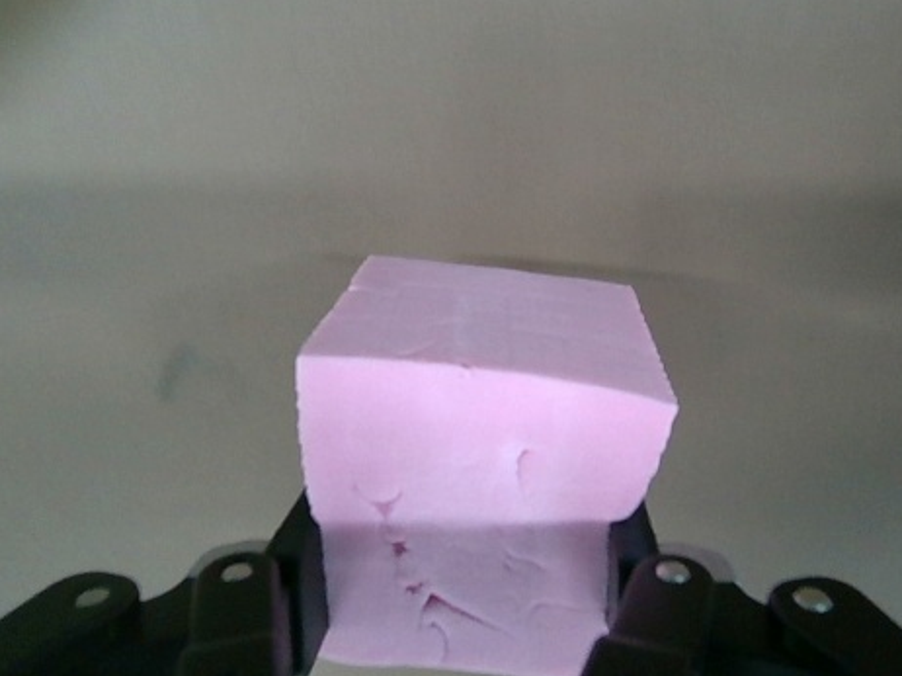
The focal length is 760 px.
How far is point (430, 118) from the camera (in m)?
0.210
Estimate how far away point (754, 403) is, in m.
0.230
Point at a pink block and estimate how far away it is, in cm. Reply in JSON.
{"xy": [487, 409], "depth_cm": 11.9}
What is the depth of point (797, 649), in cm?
10.1
